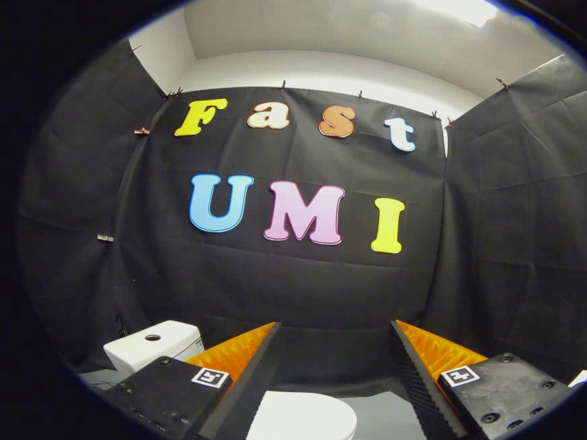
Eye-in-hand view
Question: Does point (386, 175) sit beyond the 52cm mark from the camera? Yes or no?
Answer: yes

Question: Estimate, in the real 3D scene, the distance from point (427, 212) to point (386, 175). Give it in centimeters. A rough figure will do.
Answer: Measured in 3D, the distance from point (427, 212) to point (386, 175) is 33cm.

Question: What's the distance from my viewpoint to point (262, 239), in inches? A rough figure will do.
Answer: In camera coordinates, point (262, 239) has a depth of 40in.

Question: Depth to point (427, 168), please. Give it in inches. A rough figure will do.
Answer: The camera is separated from point (427, 168) by 43in.

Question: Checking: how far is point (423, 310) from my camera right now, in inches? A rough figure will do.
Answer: From the lens, point (423, 310) is about 37in away.

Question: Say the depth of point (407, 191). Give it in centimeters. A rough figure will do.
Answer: Measured from the camera, point (407, 191) is 106cm away.

